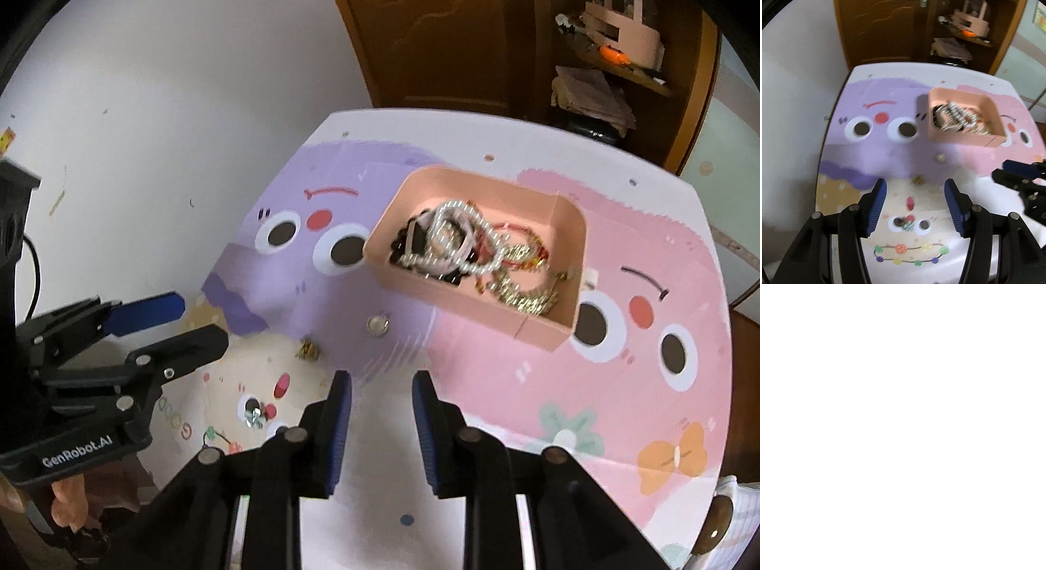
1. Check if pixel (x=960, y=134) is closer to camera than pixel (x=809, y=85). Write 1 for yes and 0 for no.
1
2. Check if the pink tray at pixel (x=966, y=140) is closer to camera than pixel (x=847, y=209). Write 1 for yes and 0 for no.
0
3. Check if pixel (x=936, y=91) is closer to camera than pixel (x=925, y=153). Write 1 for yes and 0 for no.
0
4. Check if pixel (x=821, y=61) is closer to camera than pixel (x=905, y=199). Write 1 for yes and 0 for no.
0
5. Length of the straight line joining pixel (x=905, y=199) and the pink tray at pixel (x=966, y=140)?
About 16.8 centimetres
